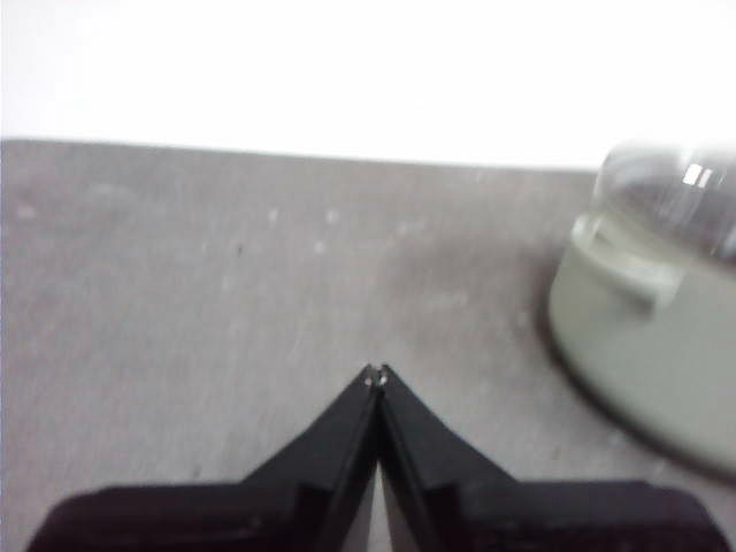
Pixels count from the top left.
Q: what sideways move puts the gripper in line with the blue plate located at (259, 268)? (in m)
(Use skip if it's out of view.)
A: skip
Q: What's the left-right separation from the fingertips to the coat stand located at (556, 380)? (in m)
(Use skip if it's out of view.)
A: skip
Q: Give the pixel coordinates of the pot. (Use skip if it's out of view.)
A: (644, 346)
